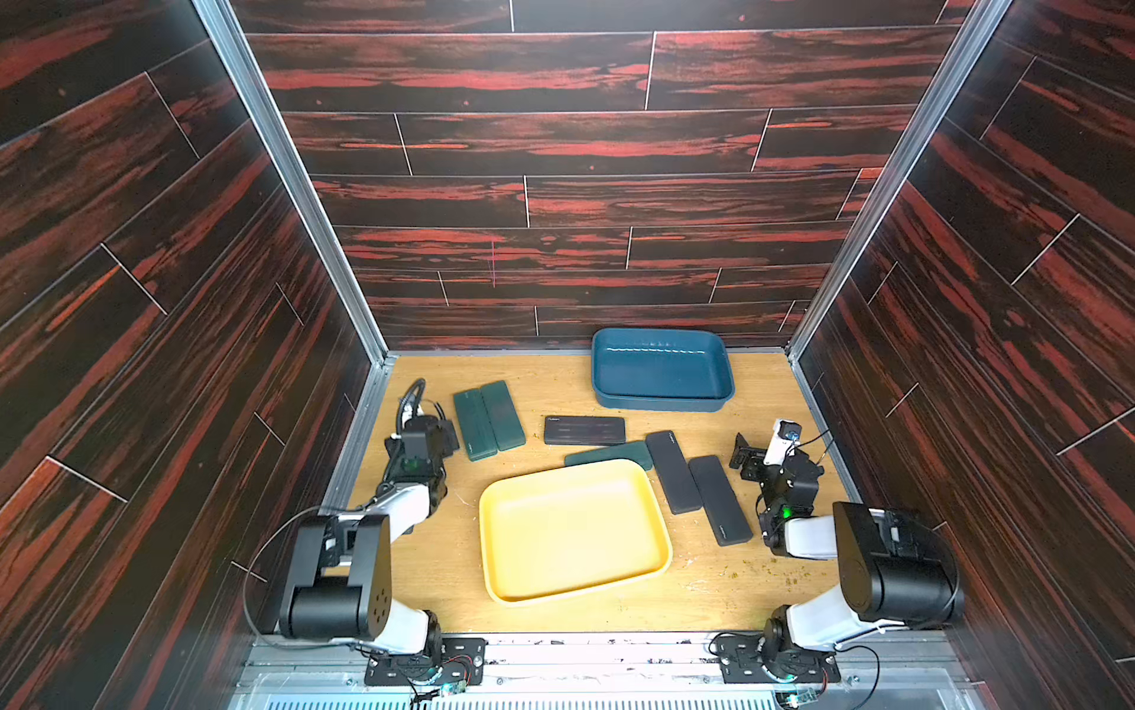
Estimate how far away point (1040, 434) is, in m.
0.61
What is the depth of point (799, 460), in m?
0.74
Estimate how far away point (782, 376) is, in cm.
117.3
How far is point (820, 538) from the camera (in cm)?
60.6
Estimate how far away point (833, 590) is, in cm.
55.6
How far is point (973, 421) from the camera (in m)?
0.71
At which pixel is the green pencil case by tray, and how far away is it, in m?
(638, 450), 1.029 m
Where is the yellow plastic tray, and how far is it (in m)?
(568, 531), 0.887 m
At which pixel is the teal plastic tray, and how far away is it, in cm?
(671, 371), 116.6 cm
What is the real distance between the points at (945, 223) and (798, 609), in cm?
70.5
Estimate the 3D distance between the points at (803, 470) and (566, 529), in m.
0.46
